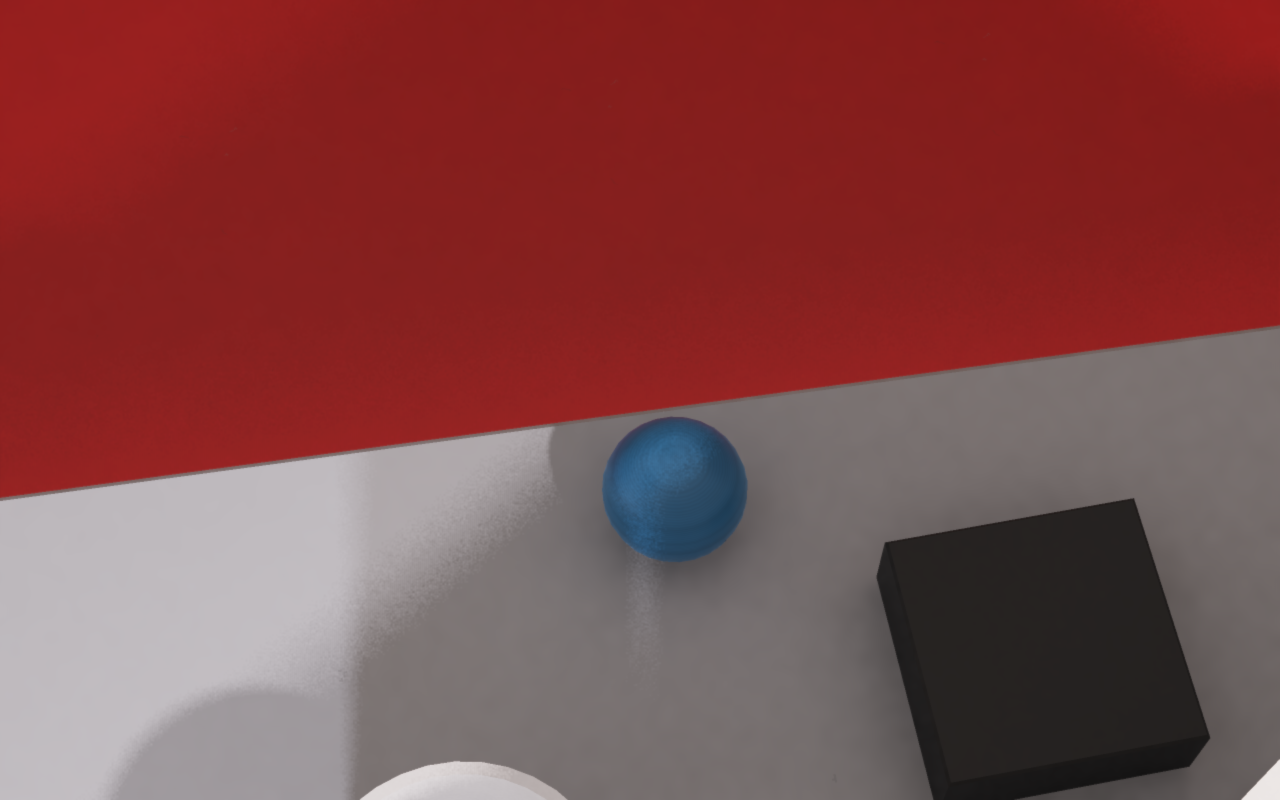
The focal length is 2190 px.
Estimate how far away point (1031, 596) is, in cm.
57.8
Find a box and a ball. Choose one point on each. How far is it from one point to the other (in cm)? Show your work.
Box: at (1039, 654), depth ≈ 57.1 cm
Ball: at (674, 489), depth ≈ 57.9 cm
Gap across the image ≈ 10.4 cm
Depth gap = 57.9 − 57.1 = 0.8 cm
Distance = √(gap across the image² + depth gap²) = √(10.4² + 0.8²) = 10.4 cm
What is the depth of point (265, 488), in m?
0.62
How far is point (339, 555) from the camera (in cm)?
61.3
